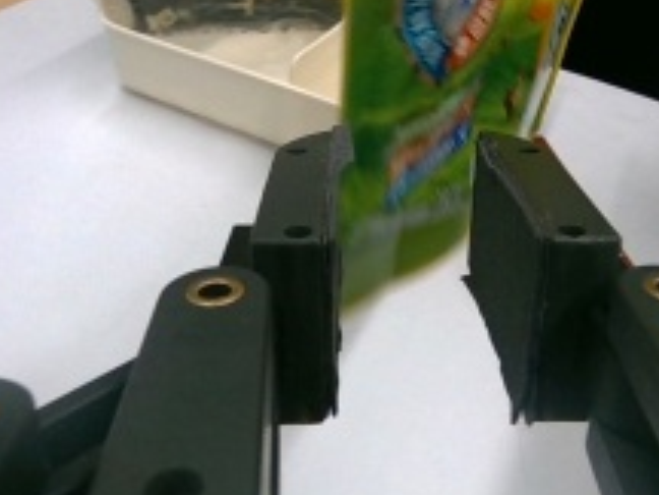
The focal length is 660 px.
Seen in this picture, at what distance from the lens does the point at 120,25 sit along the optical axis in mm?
410

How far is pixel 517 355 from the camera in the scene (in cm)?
8.9

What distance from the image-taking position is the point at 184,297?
0.250ft

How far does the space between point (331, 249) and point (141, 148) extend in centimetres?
33.4

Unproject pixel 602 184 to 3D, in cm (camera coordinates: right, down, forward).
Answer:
(17.4, -4.0, 41.1)

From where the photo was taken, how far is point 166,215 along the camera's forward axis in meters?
0.354

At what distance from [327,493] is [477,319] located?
0.378ft

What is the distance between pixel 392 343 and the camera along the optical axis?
306 millimetres

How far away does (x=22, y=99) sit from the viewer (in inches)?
16.47

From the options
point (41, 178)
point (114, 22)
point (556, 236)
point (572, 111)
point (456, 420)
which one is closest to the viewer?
point (556, 236)

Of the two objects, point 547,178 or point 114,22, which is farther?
point 114,22

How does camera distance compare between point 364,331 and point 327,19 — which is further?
point 327,19

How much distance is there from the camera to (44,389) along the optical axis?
0.894 ft

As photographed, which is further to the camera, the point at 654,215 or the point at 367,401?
the point at 654,215

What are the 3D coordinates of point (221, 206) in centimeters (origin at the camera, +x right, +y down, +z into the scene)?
(-5.8, -2.3, 36.3)

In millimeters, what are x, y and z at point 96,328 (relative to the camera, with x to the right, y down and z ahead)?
(-102, 35, 297)

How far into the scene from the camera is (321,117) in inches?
14.20

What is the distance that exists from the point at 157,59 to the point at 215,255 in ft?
0.449

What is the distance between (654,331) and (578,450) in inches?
9.04

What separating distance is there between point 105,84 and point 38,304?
0.190 m

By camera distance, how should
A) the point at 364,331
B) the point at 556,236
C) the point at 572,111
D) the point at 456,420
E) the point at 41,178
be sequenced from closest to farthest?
the point at 556,236 → the point at 456,420 → the point at 364,331 → the point at 41,178 → the point at 572,111

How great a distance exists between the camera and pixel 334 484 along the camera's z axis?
0.835ft
